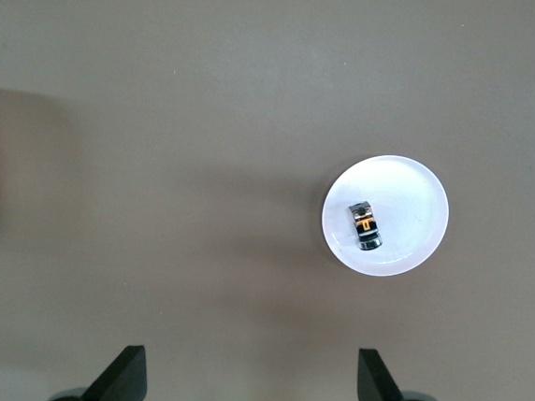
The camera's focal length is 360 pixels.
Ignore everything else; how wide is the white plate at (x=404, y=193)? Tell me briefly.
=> Probably around 18.6 cm.
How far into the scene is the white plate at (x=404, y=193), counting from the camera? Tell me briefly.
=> Around 53.8 cm.
